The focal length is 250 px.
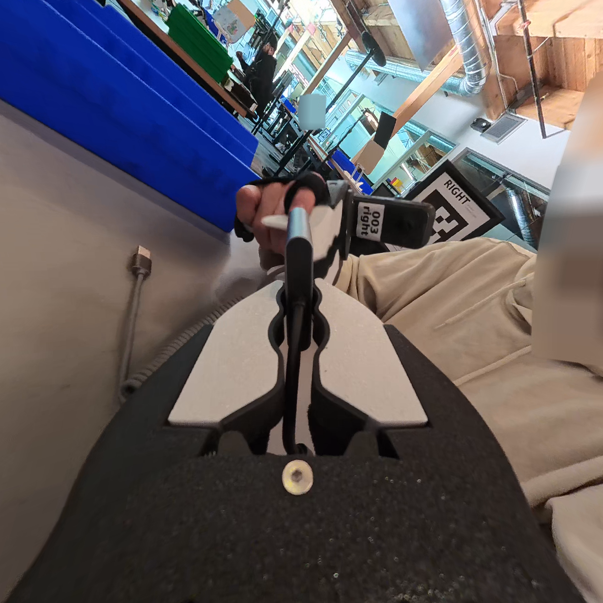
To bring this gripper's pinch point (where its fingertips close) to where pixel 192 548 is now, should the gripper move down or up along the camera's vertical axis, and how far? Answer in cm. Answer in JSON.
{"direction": "down", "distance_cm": 4.9}

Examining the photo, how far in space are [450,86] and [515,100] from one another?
3.043 feet

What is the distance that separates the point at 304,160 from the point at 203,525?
4.686m

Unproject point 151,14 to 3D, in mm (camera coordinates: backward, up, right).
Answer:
(-1165, 1321, -692)

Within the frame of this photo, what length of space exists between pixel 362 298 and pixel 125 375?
0.432m

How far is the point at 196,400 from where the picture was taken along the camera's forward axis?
0.067 metres

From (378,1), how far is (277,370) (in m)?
7.614

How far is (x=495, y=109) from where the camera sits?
373.9cm

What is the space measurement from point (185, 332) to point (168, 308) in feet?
0.094

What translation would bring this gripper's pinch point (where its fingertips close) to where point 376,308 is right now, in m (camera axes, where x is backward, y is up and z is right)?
(-0.390, -0.024, 0.159)

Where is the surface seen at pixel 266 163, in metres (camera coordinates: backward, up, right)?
(-4.207, 2.300, -0.577)

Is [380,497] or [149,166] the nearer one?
[380,497]

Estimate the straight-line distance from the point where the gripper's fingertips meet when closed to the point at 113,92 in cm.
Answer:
29.0

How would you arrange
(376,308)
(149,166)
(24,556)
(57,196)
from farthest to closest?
(376,308) → (149,166) → (57,196) → (24,556)

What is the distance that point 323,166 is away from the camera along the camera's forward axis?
2966 mm

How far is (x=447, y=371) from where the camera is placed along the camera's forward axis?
0.420 m

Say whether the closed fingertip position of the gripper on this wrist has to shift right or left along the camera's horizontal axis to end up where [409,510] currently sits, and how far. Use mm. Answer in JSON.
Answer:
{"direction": "right", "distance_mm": 20}

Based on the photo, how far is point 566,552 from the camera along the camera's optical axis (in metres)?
0.258

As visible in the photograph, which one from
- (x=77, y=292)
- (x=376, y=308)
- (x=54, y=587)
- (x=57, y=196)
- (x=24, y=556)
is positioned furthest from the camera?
(x=376, y=308)

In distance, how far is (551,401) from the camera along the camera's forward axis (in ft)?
1.086

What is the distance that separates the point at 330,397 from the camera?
0.225 ft

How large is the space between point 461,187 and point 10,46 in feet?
2.958

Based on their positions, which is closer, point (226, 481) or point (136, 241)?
point (226, 481)

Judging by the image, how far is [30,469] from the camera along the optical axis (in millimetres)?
122

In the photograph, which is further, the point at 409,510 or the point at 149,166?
the point at 149,166

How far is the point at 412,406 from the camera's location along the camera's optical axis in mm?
66

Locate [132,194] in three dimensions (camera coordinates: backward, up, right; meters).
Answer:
(-0.295, 0.125, -0.197)
